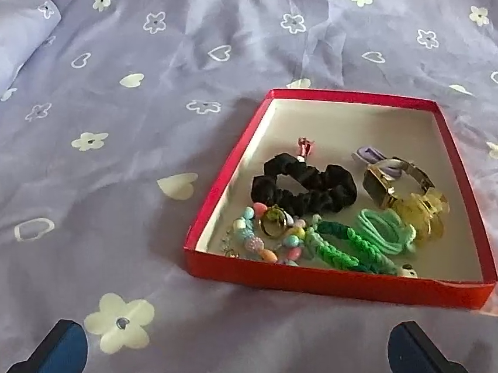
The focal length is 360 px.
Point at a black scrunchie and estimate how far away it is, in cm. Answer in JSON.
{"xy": [334, 191], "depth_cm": 28.1}
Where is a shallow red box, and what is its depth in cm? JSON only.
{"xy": [457, 270], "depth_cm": 22.3}
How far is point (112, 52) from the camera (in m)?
0.538
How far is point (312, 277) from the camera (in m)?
0.218
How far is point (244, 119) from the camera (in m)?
0.409
